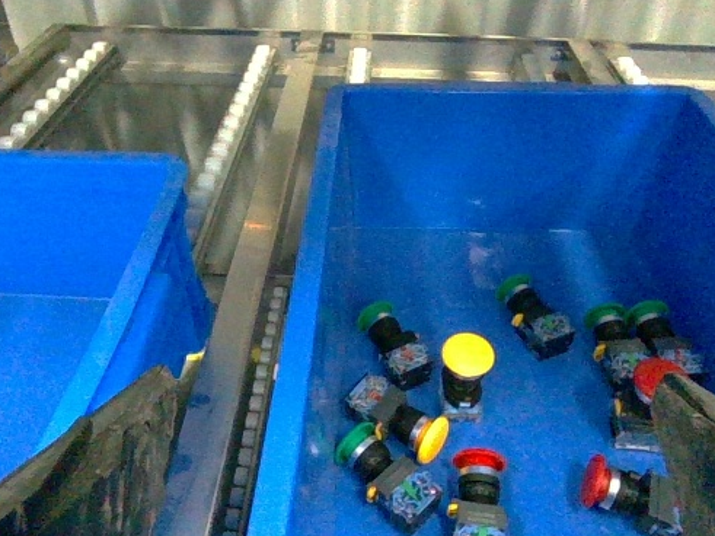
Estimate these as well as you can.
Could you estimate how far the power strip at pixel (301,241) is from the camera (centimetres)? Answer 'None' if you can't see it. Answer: None
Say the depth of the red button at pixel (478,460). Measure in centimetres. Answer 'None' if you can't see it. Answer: 42.4 cm
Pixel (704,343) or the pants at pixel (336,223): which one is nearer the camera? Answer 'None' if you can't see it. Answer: None
